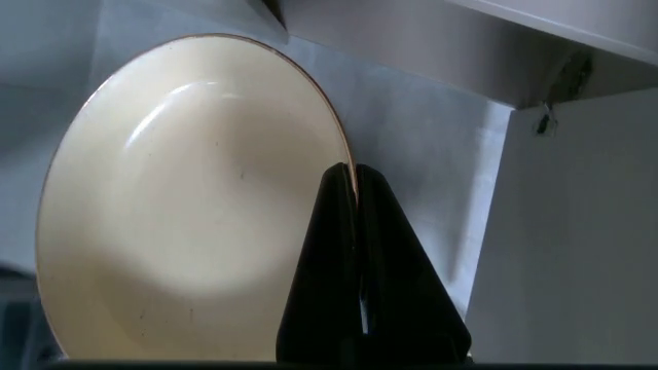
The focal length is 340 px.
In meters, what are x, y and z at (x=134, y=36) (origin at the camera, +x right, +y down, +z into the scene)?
(-0.397, -0.304, 0.674)

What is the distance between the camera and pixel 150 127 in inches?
6.47

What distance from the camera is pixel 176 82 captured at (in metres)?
0.16

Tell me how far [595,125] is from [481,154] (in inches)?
11.66

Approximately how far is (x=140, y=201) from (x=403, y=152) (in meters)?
0.54

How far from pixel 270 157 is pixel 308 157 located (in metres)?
0.02

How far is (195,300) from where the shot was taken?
0.520 feet

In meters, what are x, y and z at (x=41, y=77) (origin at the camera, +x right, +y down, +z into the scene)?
(-0.507, -0.190, 0.581)

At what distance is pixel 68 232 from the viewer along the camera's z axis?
0.509 feet

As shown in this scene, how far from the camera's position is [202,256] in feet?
0.53

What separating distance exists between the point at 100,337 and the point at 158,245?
0.05 metres

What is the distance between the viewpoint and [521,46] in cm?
45.4

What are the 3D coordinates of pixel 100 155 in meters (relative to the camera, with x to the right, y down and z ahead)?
(-0.110, -0.014, 0.159)

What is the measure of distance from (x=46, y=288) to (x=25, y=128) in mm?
624

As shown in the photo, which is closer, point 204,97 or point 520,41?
point 204,97

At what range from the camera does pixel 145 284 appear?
16.1 centimetres

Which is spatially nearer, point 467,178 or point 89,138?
point 89,138

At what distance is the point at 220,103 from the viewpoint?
0.16m

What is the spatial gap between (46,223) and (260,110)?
0.11 m

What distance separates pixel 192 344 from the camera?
0.15m

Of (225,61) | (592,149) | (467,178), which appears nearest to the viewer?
(225,61)

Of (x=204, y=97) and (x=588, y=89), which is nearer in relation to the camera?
(x=204, y=97)

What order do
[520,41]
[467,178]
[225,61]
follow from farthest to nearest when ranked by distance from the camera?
1. [467,178]
2. [520,41]
3. [225,61]
